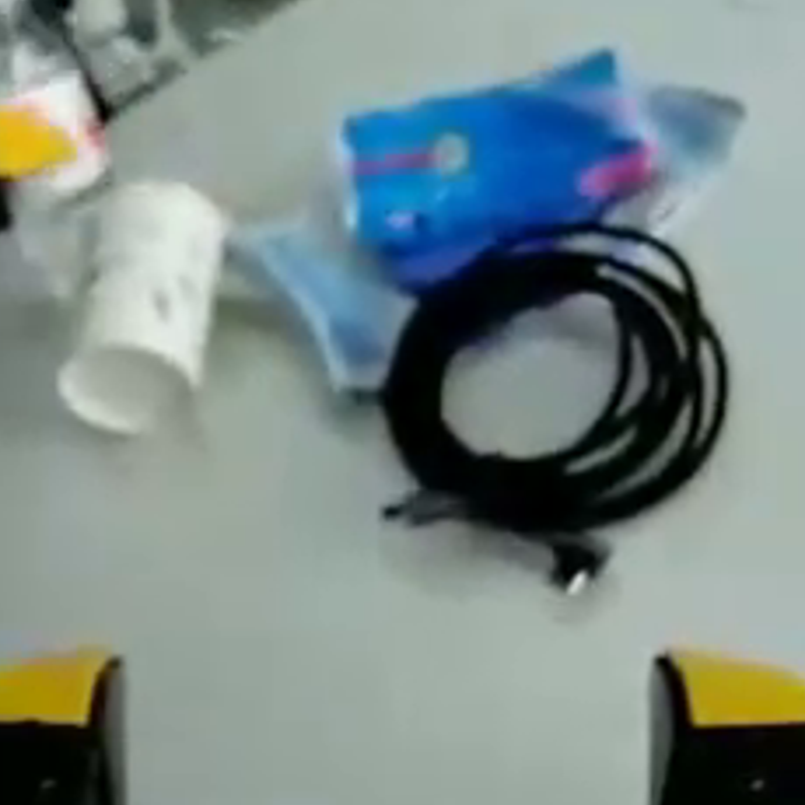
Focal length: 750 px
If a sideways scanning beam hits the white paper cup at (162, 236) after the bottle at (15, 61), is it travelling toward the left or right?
right
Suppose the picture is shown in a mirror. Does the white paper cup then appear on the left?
no
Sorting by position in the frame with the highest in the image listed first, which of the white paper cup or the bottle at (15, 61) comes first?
the bottle
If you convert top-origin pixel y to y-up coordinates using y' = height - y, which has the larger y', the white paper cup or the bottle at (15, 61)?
the bottle
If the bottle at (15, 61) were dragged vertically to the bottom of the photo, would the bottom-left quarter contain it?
yes
